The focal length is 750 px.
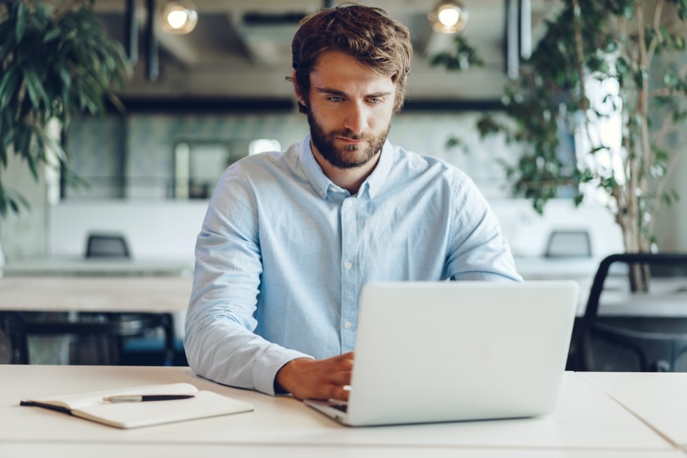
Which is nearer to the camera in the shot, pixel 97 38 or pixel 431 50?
pixel 97 38

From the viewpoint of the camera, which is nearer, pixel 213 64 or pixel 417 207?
pixel 417 207

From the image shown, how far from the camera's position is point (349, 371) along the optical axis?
1067 millimetres

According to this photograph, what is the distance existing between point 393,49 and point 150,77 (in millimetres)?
3396

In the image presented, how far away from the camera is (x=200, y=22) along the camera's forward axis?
33.5 ft

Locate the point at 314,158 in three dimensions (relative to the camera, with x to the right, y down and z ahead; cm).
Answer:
(-6, -15, 166)

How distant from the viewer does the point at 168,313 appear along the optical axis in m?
2.58

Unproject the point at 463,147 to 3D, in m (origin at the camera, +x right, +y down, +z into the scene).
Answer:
(0.70, -0.48, 4.43)

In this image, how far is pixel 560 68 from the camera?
3.48 meters

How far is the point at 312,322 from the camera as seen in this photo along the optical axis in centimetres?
156

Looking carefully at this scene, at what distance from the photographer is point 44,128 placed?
3.16 meters

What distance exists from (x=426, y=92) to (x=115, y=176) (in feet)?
18.5

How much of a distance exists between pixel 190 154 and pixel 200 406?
1265cm

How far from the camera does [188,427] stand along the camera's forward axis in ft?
3.15

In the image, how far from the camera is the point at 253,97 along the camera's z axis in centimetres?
1229

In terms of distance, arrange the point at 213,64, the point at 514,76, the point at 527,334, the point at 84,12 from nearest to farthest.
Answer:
1. the point at 527,334
2. the point at 84,12
3. the point at 514,76
4. the point at 213,64

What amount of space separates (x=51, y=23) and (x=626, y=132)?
2.50m

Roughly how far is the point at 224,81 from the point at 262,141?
1218 mm

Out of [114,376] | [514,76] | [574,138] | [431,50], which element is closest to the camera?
[114,376]

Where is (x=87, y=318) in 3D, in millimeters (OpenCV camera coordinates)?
(-1340, 471, 3949)

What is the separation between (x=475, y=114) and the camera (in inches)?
486

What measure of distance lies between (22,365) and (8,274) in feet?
8.09

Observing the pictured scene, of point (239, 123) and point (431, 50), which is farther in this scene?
point (239, 123)
